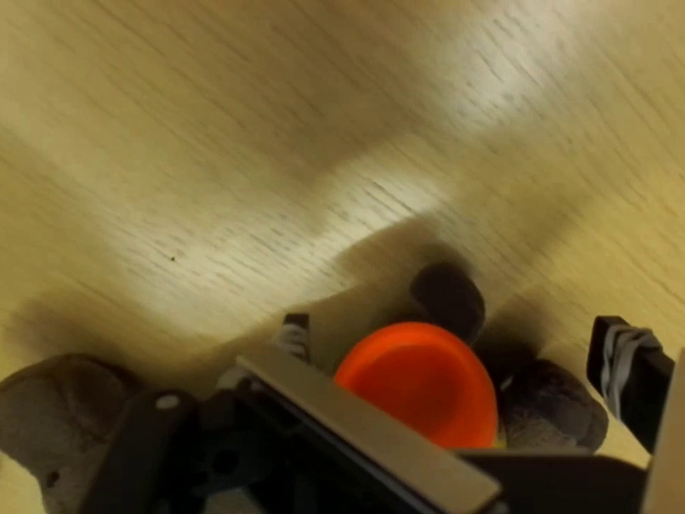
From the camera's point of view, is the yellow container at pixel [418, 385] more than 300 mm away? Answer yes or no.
No.

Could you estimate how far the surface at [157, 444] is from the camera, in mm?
89 mm.

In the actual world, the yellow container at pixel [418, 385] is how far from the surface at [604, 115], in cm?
10.7 cm.

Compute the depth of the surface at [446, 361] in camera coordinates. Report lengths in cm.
16.4 cm.

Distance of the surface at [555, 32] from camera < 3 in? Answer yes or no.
No.

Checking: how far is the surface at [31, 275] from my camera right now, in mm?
200 mm.

